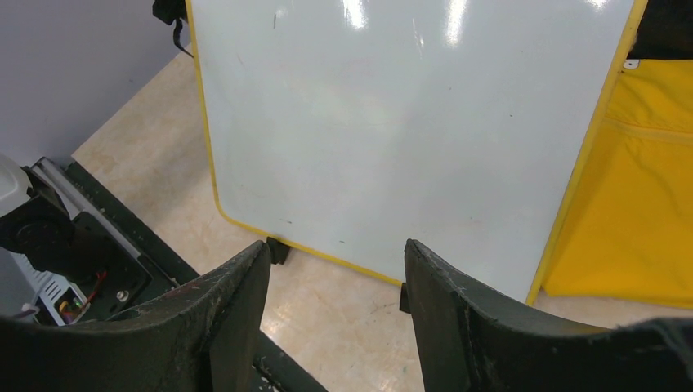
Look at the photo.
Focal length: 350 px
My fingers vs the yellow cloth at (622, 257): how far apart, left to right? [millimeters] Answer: Probably 232mm to the right.
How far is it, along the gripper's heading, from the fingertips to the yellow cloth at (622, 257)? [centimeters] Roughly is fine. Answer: The yellow cloth at (622, 257) is 7cm ahead.
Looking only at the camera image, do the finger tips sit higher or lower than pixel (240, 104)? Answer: The finger tips are lower in the camera image.
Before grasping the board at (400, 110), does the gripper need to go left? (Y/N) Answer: N.
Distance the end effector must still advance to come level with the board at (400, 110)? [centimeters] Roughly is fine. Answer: The board at (400, 110) is 15cm ahead.
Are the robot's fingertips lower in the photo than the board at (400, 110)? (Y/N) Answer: Y.
